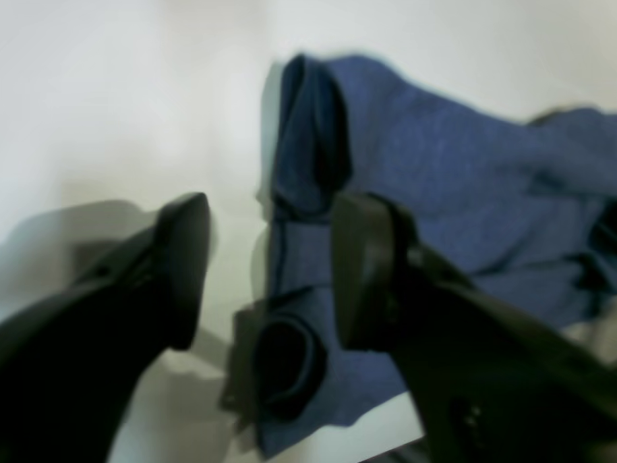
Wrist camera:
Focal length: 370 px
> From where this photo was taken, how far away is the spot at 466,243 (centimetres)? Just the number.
26.1
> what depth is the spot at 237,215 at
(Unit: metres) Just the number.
0.159
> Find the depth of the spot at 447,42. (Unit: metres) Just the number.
0.226
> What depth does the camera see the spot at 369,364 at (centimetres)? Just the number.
22.4
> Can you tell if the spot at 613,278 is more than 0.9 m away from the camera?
no
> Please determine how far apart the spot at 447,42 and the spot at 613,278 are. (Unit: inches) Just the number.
13.1
